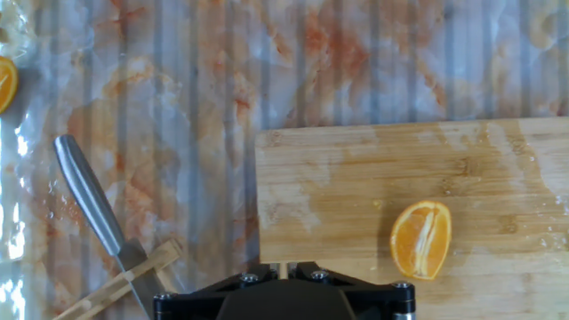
the depth at the spot at pixel (124, 292)?
A) 87.8 cm
B) 44.1 cm
C) 22.2 cm
B) 44.1 cm

Measure the spot at pixel (110, 230) to the spot at pixel (521, 41), straight line.
A) 16.6 cm
B) 32.6 cm
C) 23.2 cm
D) 45.7 cm
D) 45.7 cm

At what distance from the camera does the spot at pixel (471, 122) appear?
A) 82.8 cm
B) 42.0 cm
B) 42.0 cm

What's the camera depth reading for the spot at pixel (22, 13)?
A) 46.1 cm
B) 22.9 cm
A) 46.1 cm

What's the camera depth reading for the spot at pixel (110, 230)?
A) 138.5 cm
B) 35.2 cm
C) 17.8 cm
D) 69.9 cm
B) 35.2 cm

